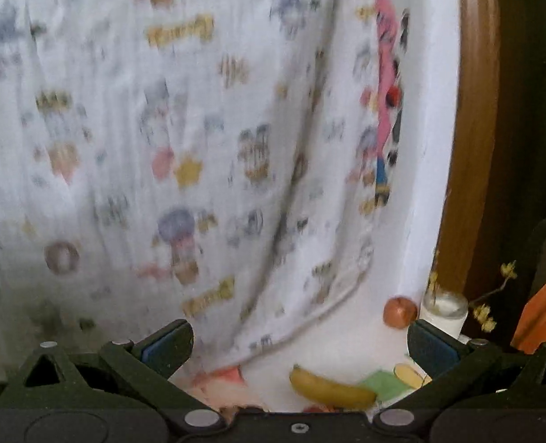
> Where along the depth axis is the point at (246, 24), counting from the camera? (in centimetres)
I'd say 31.3 centimetres.
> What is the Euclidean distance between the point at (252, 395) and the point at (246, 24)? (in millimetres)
Close to 475 millimetres.
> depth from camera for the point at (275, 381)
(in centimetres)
Roughly 45.7 centimetres from the viewpoint.
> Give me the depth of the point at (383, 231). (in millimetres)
About 585 millimetres from the camera.
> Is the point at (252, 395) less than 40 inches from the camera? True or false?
true
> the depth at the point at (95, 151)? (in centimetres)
The depth is 27.1 centimetres.
